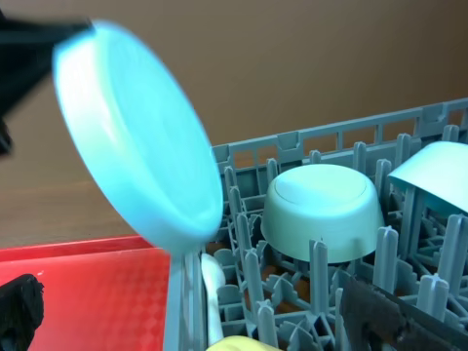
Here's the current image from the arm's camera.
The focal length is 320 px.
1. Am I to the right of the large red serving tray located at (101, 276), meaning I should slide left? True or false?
true
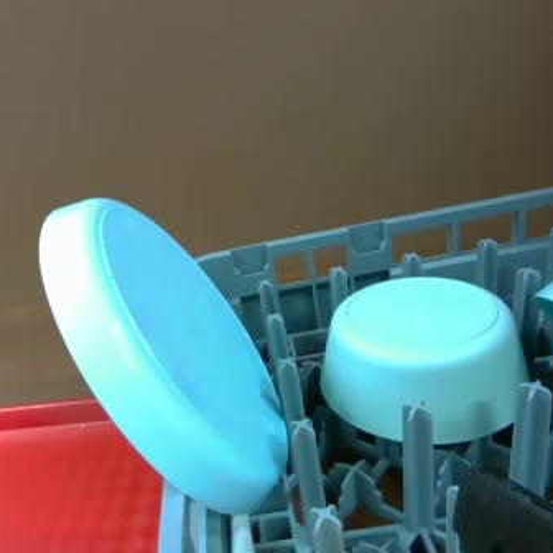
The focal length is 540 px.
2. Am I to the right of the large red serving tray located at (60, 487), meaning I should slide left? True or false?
true
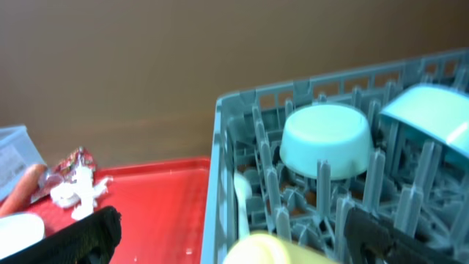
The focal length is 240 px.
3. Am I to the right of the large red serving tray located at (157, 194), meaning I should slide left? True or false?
true
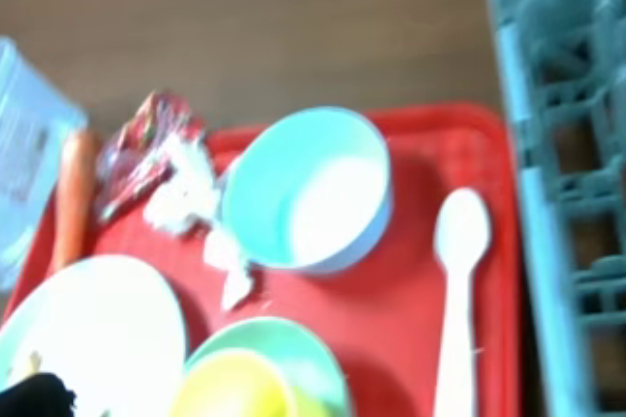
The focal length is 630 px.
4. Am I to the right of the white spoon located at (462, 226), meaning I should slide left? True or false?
false
